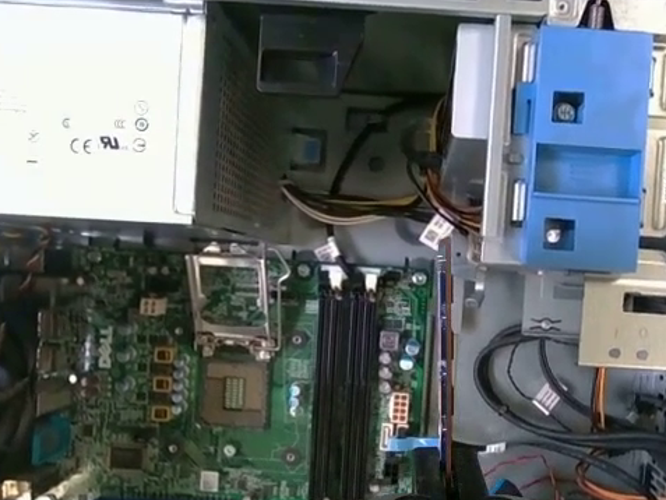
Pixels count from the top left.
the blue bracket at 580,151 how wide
Approx. 0.041 m.
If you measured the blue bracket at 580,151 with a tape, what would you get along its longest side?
Approx. 0.081 m.
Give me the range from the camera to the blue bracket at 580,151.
Approx. 0.190 m.
